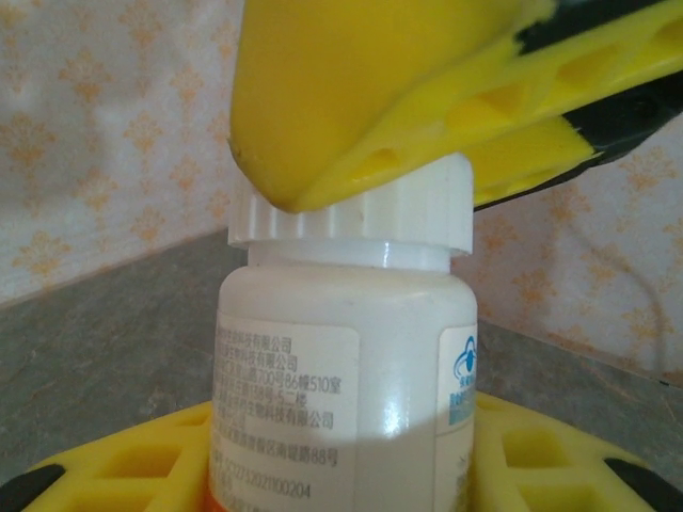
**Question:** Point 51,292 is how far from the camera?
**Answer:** approx. 46.0 cm

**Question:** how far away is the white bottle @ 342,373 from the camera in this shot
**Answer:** approx. 5.7 cm

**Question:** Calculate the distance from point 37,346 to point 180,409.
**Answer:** approx. 15.7 cm

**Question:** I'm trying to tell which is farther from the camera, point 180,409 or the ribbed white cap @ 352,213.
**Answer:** point 180,409

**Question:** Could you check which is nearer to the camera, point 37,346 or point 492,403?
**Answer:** point 492,403

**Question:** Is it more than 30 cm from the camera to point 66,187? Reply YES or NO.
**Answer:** YES

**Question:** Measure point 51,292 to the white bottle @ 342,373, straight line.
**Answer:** approx. 51.3 cm

